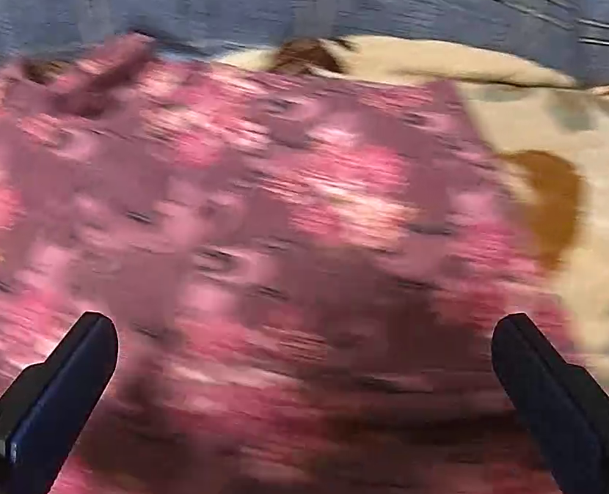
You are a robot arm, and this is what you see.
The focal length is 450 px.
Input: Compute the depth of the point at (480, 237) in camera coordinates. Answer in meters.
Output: 0.16 m
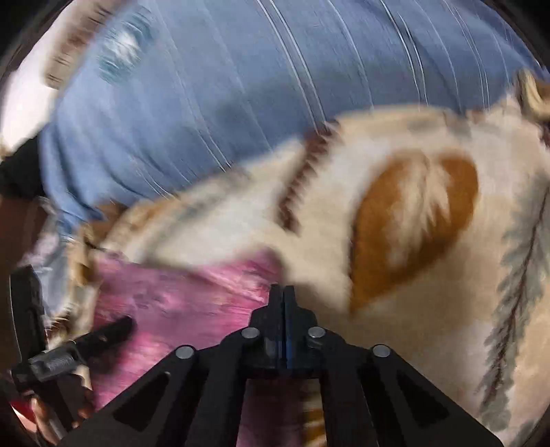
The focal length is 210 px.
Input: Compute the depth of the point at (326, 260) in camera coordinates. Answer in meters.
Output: 0.15 m
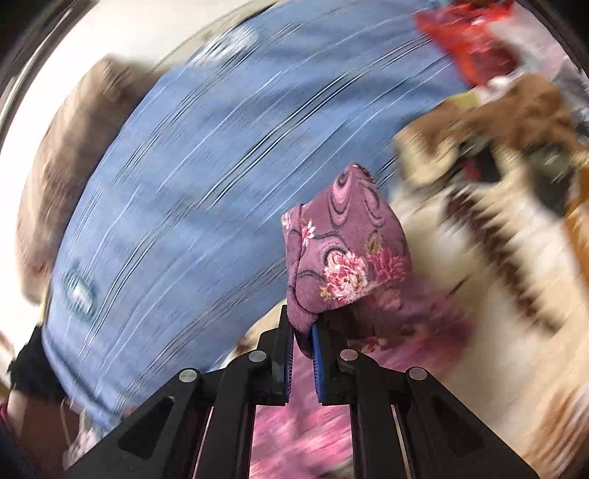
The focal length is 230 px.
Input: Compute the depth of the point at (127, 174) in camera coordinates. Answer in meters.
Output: 0.26 m
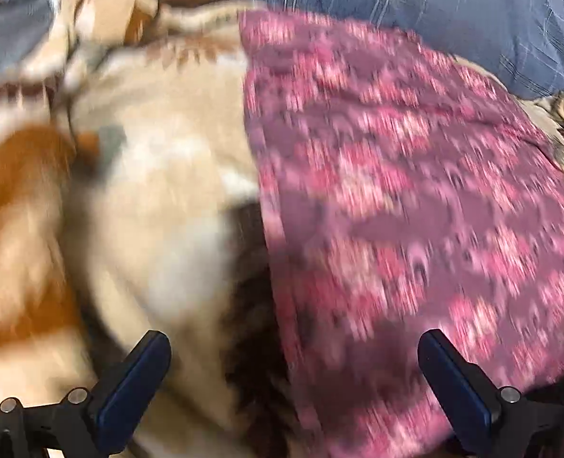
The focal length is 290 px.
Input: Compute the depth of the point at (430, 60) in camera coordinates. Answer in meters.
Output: 0.27 m
